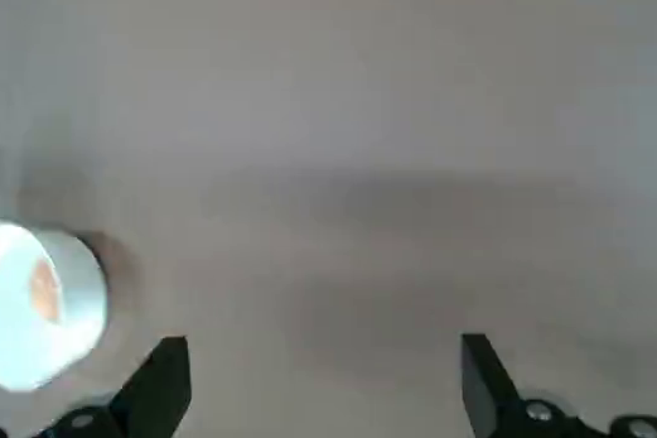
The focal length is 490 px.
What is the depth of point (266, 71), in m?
0.324
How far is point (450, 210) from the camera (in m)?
0.272
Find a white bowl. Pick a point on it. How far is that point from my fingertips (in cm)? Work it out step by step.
Where the fingertips would meet: pixel (329, 340), depth: about 15.6 cm
White bowl: pixel (33, 292), depth: about 39.5 cm
Ahead = object depth - fingertip depth = 39.5 - 15.6 = 23.9 cm
Right of the fingertips: about -25.5 cm
Down from the fingertips: about 4.6 cm
Total distance = sqrt(ahead^2 + right^2 + down^2) = sqrt(23.9^2 + (-25.5)^2 + 4.6^2) = 35.3 cm
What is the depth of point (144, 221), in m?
0.367
